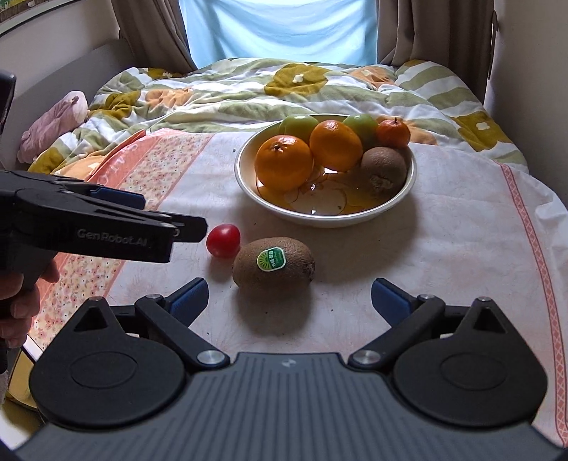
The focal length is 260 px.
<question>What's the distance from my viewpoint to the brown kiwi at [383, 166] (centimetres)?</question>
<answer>Estimated at 24.4 cm.</answer>
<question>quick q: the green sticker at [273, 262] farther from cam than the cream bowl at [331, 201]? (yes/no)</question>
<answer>No</answer>
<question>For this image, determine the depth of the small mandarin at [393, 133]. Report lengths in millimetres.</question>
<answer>Close to 261 mm.</answer>
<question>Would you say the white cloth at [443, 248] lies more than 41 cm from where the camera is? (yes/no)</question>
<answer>No</answer>
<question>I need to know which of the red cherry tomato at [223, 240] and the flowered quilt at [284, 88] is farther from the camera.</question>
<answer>The flowered quilt is further away.</answer>
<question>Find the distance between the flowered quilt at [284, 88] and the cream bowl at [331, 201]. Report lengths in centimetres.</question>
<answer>About 80.0 cm.</answer>
